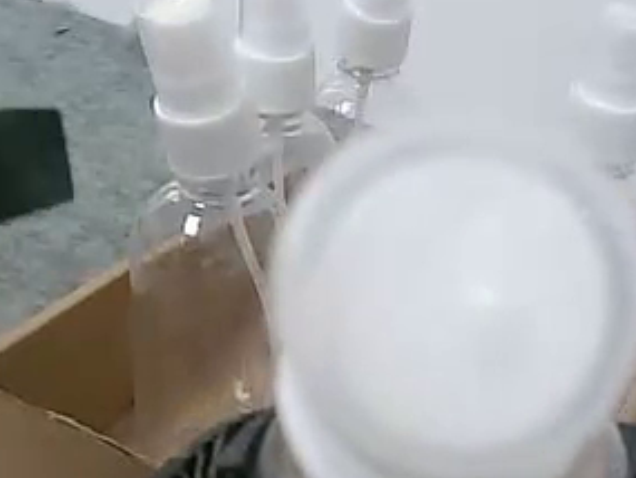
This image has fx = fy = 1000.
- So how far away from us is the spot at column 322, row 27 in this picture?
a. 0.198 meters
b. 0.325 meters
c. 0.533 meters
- c
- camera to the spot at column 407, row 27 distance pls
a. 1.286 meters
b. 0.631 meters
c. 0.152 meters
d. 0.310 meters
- d
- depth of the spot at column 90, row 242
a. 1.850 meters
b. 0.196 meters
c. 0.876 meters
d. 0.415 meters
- d
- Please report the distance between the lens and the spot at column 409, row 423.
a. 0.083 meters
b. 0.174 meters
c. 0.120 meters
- a
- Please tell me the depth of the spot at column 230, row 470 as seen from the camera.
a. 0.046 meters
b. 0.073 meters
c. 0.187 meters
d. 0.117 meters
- d
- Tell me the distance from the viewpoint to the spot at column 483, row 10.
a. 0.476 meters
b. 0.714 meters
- a
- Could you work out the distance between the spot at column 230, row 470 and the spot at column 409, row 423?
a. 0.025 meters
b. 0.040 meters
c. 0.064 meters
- b
